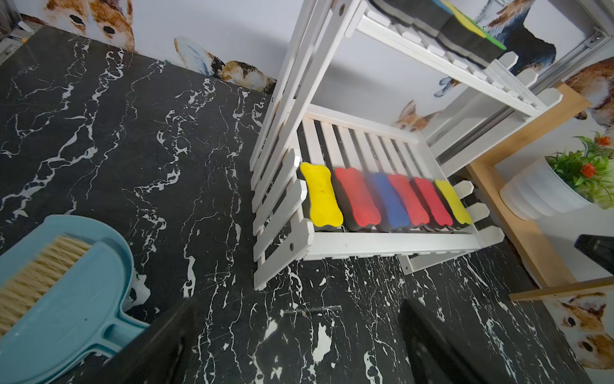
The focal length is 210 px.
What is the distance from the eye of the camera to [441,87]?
59.8 cm

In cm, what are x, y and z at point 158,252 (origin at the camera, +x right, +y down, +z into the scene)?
(-17.7, 7.5, 26.7)

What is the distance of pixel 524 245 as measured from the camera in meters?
0.49

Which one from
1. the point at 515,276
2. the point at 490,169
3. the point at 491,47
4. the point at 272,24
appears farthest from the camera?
the point at 490,169

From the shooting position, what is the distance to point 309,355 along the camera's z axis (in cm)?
27.2

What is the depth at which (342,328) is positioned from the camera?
1.003ft

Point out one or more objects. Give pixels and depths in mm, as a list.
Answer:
- dustpan [66, 298]: 204 mm

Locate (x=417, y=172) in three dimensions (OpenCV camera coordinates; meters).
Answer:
(0.193, -0.023, 0.352)

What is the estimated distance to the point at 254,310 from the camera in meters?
0.28

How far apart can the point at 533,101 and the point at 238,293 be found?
41.5 cm

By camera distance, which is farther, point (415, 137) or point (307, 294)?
point (415, 137)

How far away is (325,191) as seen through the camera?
224mm

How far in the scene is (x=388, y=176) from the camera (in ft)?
0.93

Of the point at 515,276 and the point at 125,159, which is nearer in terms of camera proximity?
the point at 125,159

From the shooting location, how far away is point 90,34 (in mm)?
411

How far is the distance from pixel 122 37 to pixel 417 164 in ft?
2.00

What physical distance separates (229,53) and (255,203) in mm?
333

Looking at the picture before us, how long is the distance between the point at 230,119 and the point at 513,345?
0.70 m
